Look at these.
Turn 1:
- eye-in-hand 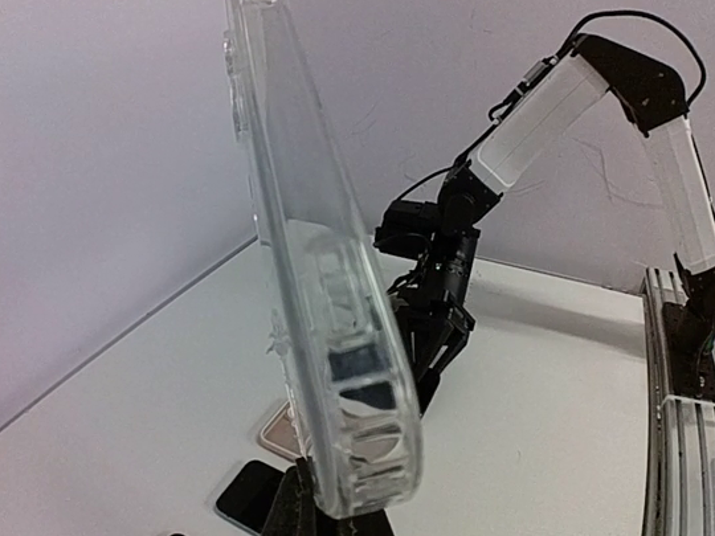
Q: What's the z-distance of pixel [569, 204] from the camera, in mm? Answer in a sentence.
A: From the lens, pixel [569, 204] is about 692mm away.
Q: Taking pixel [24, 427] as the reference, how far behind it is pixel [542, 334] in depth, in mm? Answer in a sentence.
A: Compared with pixel [24, 427], pixel [542, 334] is farther from the lens by 155mm.
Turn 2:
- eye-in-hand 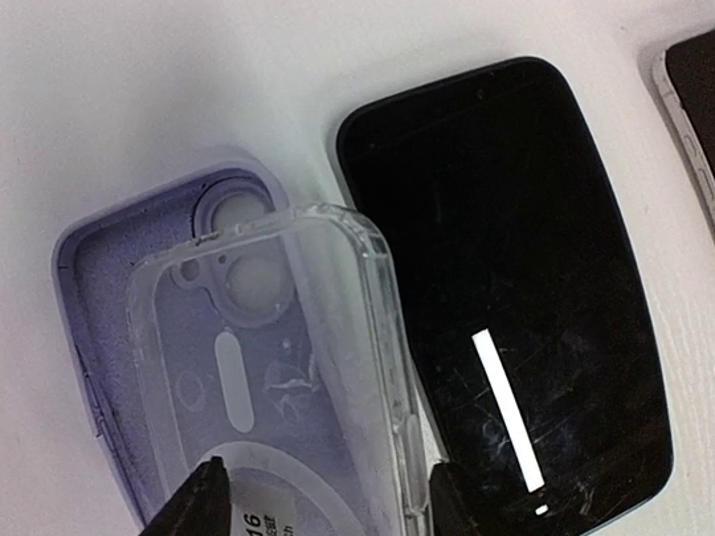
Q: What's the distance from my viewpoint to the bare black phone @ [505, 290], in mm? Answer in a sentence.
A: The camera is separated from the bare black phone @ [505, 290] by 118mm.
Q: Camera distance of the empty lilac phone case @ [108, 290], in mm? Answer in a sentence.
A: The empty lilac phone case @ [108, 290] has a depth from the camera of 120mm.
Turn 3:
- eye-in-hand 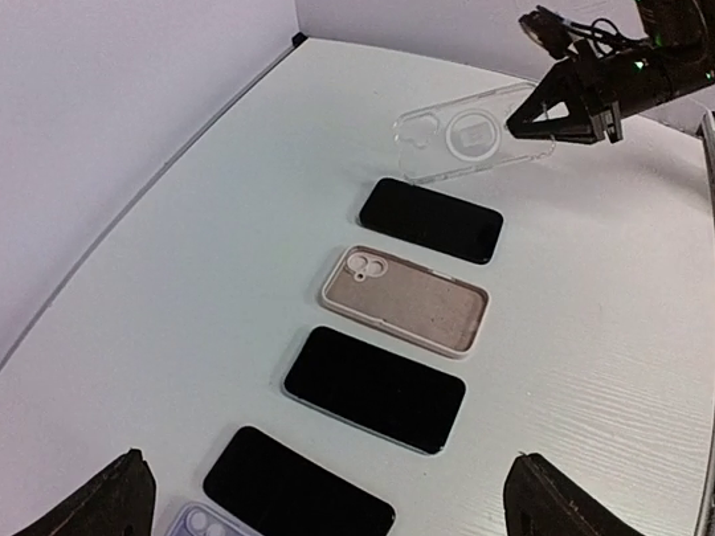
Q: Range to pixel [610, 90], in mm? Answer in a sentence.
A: In this image, the depth of pixel [610, 90] is roughly 313mm.
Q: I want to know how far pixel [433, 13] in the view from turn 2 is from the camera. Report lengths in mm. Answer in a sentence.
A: From where the picture was taken, pixel [433, 13] in the view from turn 2 is about 124mm away.
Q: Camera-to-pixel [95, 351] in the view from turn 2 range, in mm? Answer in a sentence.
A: The estimated depth of pixel [95, 351] in the view from turn 2 from the camera is 119mm.
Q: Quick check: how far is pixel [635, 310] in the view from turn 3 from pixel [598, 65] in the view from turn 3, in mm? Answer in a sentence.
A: Measured point to point, pixel [635, 310] in the view from turn 3 and pixel [598, 65] in the view from turn 3 are 239mm apart.
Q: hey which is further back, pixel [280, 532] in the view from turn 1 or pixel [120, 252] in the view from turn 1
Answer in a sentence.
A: In terms of distance to the camera, between pixel [280, 532] in the view from turn 1 and pixel [120, 252] in the view from turn 1 the larger belongs to pixel [120, 252] in the view from turn 1.
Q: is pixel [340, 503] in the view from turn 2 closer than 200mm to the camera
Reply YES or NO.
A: YES.
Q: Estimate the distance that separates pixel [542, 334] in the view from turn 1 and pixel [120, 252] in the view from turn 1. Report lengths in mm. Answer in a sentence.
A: The 3D distance between pixel [542, 334] in the view from turn 1 and pixel [120, 252] in the view from turn 1 comes to 622mm.
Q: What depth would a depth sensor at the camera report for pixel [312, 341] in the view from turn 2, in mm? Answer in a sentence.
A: The z-distance from the camera to pixel [312, 341] in the view from turn 2 is 114mm.
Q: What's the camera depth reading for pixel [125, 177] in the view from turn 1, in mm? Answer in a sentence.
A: The distance between the lens and pixel [125, 177] in the view from turn 1 is 588mm.
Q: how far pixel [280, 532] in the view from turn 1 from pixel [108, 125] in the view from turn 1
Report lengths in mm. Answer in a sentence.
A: From pixel [280, 532] in the view from turn 1 to pixel [108, 125] in the view from turn 1 it is 621mm.
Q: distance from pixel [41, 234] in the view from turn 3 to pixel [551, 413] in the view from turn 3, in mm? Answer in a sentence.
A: The segment joining pixel [41, 234] in the view from turn 3 and pixel [551, 413] in the view from turn 3 has a length of 566mm.
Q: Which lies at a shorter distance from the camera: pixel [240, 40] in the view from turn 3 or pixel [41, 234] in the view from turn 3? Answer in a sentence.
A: Comparing pixel [240, 40] in the view from turn 3 and pixel [41, 234] in the view from turn 3, the smaller distance from the camera belongs to pixel [41, 234] in the view from turn 3.
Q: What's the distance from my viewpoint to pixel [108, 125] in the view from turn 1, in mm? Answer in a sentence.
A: The camera's distance to pixel [108, 125] in the view from turn 1 comes out to 534mm.
